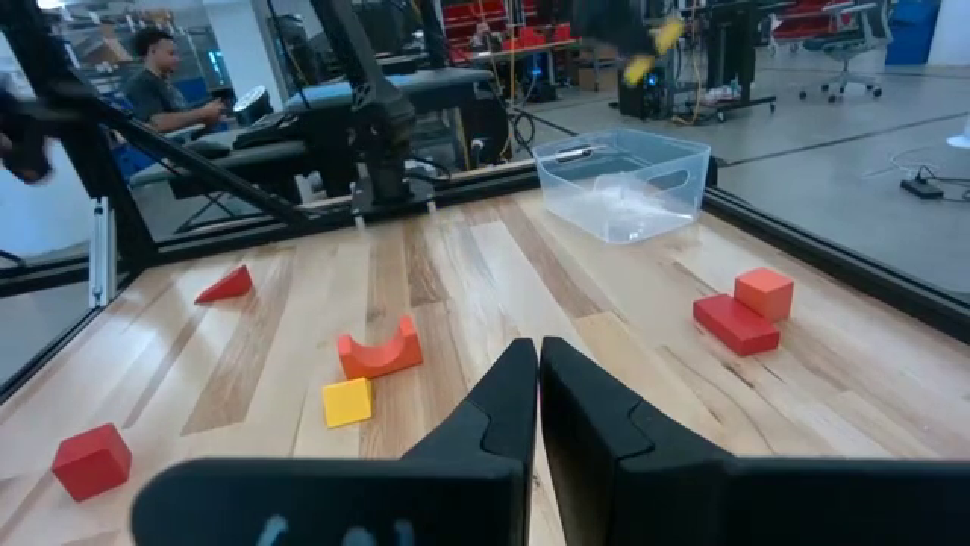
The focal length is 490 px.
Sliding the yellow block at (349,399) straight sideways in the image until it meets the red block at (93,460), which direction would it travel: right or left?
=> left
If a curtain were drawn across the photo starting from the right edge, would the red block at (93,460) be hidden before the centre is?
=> no
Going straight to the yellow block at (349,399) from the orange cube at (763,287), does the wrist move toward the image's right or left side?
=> left
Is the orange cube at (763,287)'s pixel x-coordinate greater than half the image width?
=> yes
